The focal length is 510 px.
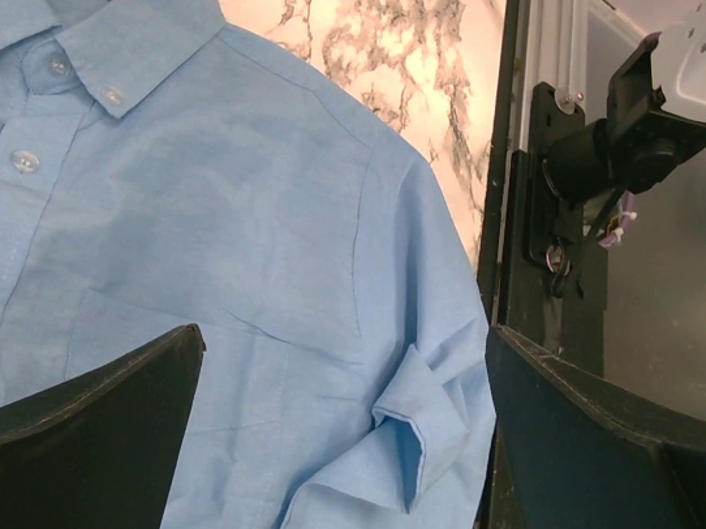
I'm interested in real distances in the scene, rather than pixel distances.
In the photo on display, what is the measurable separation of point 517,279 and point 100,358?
32.3 cm

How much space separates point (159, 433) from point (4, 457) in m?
0.053

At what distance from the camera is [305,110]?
0.355m

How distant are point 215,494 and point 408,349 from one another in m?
0.145

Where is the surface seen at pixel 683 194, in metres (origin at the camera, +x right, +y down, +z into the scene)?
(0.407, -0.086, 0.616)

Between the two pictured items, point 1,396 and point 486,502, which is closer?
point 1,396

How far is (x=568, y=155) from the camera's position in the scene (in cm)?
44.6

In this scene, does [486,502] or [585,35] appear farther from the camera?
[585,35]

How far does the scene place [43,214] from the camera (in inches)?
9.51

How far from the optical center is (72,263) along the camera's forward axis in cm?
24.4

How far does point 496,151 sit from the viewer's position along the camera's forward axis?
46.8 cm

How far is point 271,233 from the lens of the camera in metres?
0.316

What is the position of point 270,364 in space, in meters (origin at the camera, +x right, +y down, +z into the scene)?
(-0.047, 0.057, 0.292)

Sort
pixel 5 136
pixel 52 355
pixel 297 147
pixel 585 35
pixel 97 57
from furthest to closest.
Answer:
pixel 585 35 → pixel 297 147 → pixel 97 57 → pixel 5 136 → pixel 52 355

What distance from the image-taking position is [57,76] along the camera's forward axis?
0.270 metres

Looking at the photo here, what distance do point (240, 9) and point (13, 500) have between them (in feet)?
1.168

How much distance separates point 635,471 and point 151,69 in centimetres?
31.3

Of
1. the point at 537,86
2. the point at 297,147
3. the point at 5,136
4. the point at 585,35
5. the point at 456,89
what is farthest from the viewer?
the point at 585,35

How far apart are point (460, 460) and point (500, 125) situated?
1.000 ft

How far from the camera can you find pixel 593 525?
0.262 ft

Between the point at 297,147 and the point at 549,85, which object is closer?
the point at 297,147

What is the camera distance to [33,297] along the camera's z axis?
228 mm

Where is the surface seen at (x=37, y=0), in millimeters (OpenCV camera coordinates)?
(-160, -133, 261)
